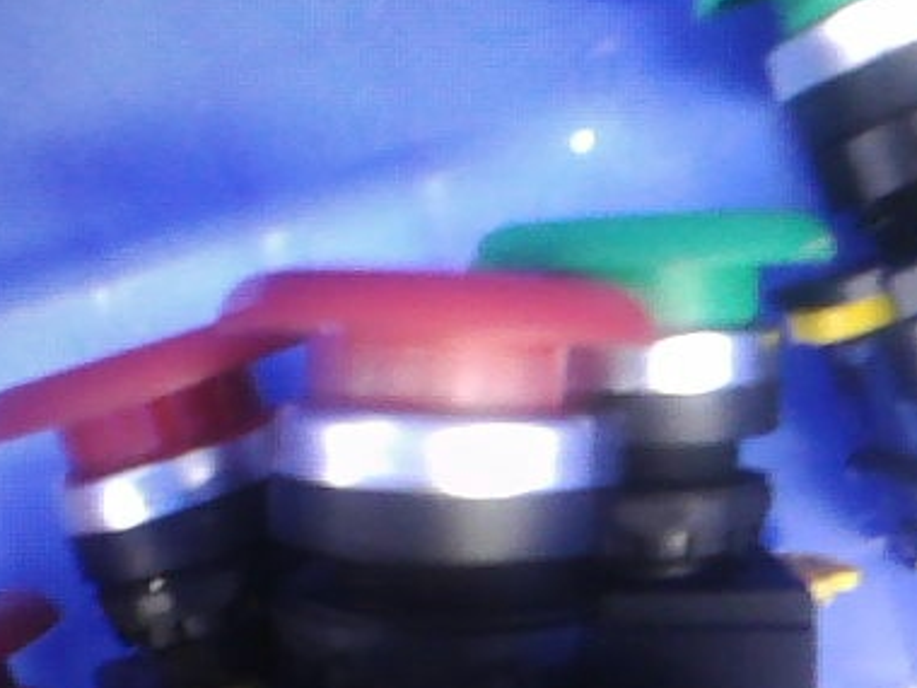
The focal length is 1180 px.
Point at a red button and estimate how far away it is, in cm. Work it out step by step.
Location: (425, 341)
Endpoints: (434, 412), (438, 275)
Size in the image = sqrt((438 - 434)**2 + (412 - 275)**2) = 137 px
Physical size ~ 1.0 cm
Distance = focal length * physical size / size in the image = 1180 * 1.0 / 137 = 8.6 cm
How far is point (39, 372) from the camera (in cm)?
15.3
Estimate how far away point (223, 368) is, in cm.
12.0
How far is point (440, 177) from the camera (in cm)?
15.1
